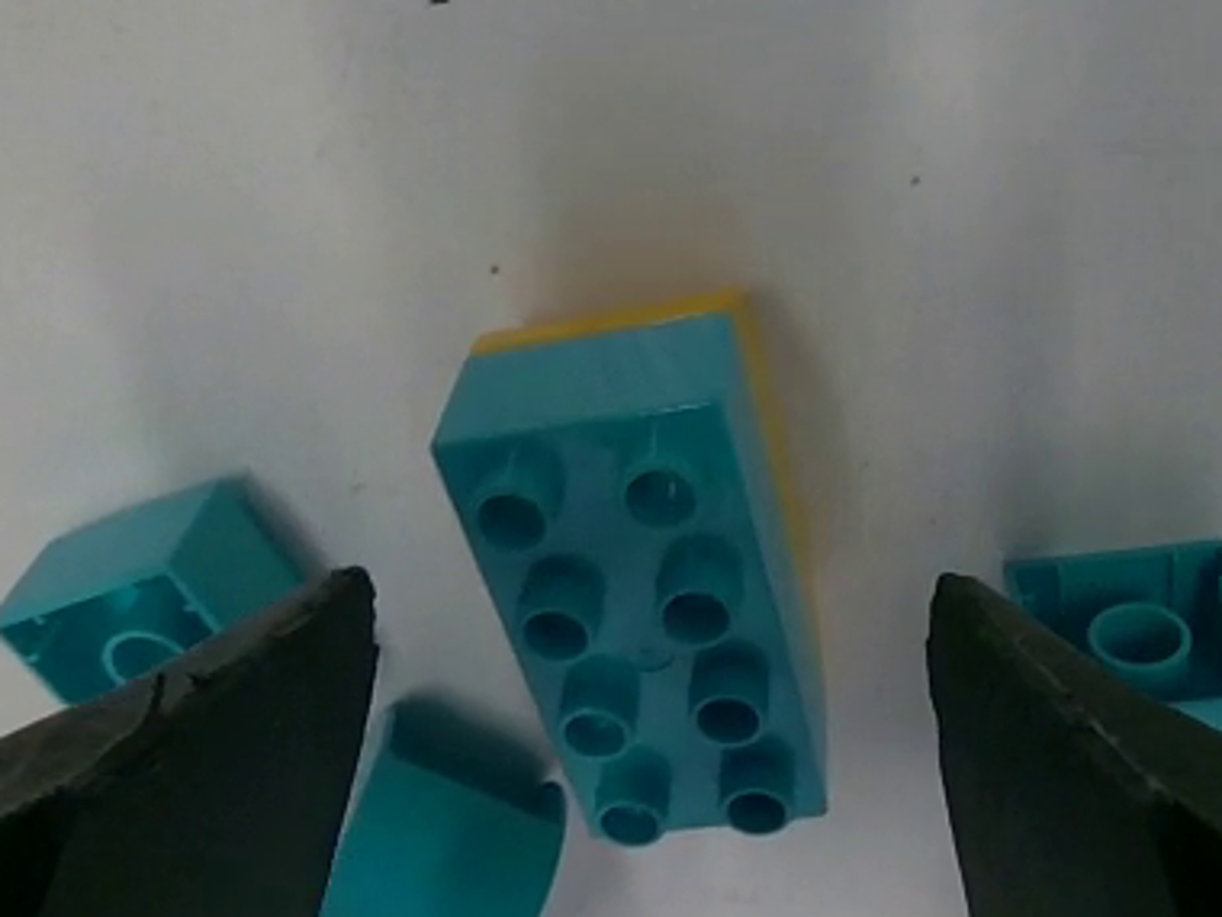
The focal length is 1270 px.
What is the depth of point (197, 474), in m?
0.183
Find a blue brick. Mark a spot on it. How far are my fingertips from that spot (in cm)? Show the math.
Where the fingertips would meet: at (646, 598), depth ≈ 14.9 cm
Blue brick: at (139, 583), depth ≈ 17.0 cm
Forward = object depth - fingertip depth = 17.0 - 14.9 = 2.1 cm
Right of the fingertips ≈ -6.9 cm
Down from the fingertips ≈ 0.1 cm
Straight-line distance = √(forward² + right² + down²) = √(2.1² + (-6.9)² + 0.1²) = 7.2 cm
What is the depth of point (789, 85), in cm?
14.6
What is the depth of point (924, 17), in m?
0.141
